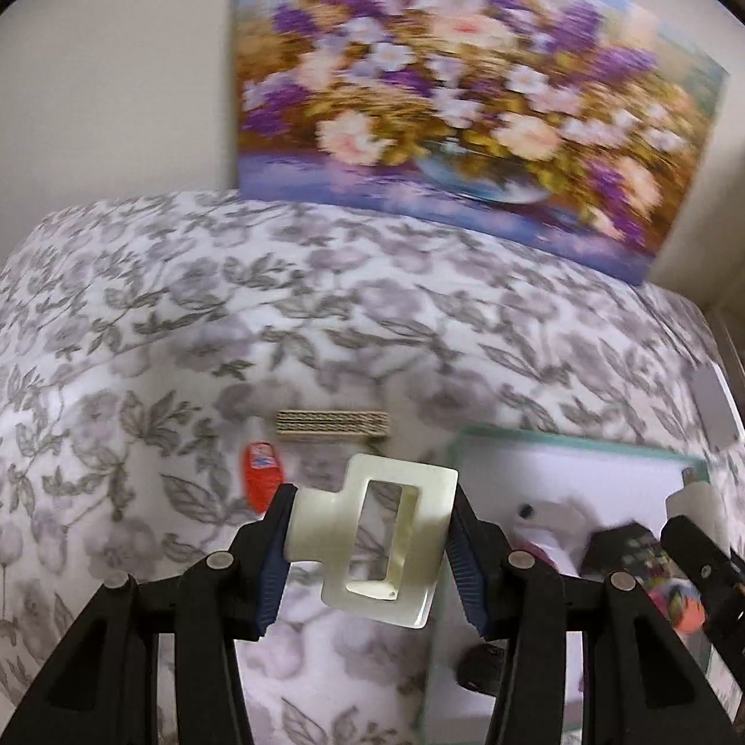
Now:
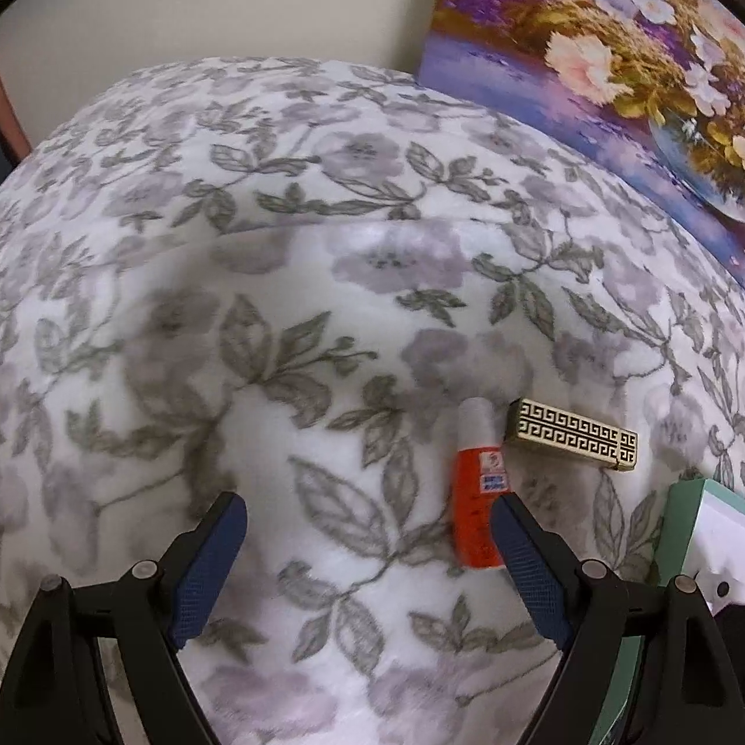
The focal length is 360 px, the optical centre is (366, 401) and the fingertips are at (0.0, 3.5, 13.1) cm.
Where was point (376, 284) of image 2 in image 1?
[200, 366]
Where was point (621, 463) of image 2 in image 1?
[373, 434]
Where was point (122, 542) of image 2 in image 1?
[81, 544]
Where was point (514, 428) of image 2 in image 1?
[277, 429]
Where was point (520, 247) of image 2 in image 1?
[288, 313]
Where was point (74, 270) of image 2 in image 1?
[33, 390]
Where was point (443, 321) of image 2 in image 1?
[238, 378]
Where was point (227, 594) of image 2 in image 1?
[136, 561]
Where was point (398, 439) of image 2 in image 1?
[215, 452]
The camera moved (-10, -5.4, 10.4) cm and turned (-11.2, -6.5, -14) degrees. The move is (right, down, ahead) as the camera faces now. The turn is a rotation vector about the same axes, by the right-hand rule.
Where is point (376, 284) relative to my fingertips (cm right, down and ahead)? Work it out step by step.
Same point in image 1: (200, 366)
Lens distortion: too large to triangulate
Depth by eye ≈ 18.5 cm
Right of the camera ≈ 0.6 cm
Down from the camera ≈ -6.2 cm
Offset = (right, down, depth) - fingertips = (0.6, -6.2, 18.5) - (0.0, 3.5, 13.1) = (0.6, -9.7, 5.4) cm
Is that point where the fingertips would close? no
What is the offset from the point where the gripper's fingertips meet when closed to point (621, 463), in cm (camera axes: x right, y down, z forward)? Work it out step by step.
Same point in image 1: (373, 434)
Lens distortion: too large to triangulate
Depth by eye ≈ 15.1 cm
Right of the camera ≈ 13.3 cm
Down from the camera ≈ 3.2 cm
Offset = (right, down, depth) - fingertips = (13.3, 3.2, 15.1) - (0.0, 3.5, 13.1) = (13.3, -0.3, 2.0) cm
Is that point where the fingertips would close? no
